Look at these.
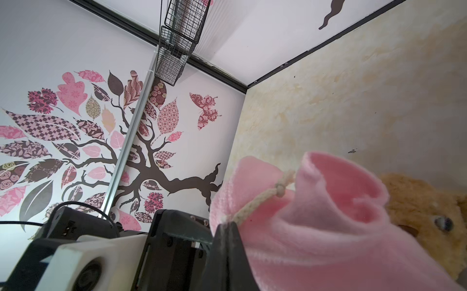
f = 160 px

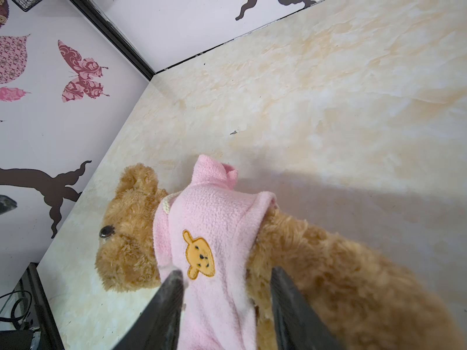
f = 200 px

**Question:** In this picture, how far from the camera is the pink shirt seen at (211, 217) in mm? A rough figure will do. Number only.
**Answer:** 150

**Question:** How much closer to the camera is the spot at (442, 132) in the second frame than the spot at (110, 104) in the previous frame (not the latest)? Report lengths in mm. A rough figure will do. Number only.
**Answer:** 472

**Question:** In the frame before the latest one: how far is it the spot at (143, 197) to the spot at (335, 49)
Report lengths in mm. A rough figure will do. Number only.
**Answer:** 839

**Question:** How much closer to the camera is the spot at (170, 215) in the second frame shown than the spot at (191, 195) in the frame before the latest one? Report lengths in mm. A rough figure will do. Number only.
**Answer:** 610

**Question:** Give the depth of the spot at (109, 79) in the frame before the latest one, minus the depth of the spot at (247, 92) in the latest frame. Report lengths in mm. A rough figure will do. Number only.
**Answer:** 284

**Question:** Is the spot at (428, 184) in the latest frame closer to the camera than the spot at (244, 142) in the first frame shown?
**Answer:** Yes

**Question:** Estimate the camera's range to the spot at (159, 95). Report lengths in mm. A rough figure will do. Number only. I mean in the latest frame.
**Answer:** 625

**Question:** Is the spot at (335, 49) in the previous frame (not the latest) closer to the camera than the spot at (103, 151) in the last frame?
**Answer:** Yes

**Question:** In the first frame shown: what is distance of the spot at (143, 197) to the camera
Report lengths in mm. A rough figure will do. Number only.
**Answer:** 706

